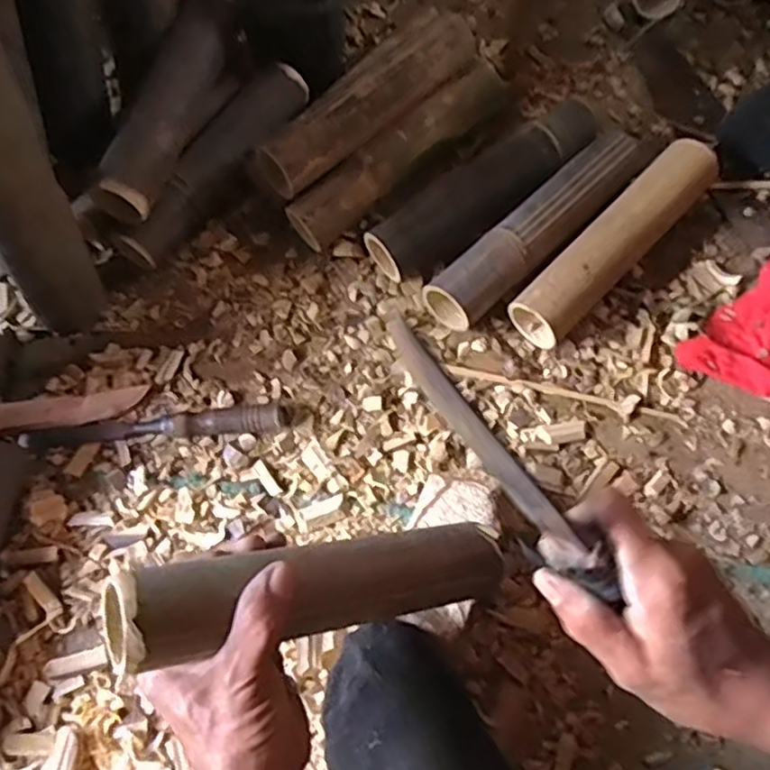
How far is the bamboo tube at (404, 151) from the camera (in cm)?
71.5
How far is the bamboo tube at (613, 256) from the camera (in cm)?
66.5
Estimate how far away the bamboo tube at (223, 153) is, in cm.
70.5
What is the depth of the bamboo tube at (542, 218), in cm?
68.1
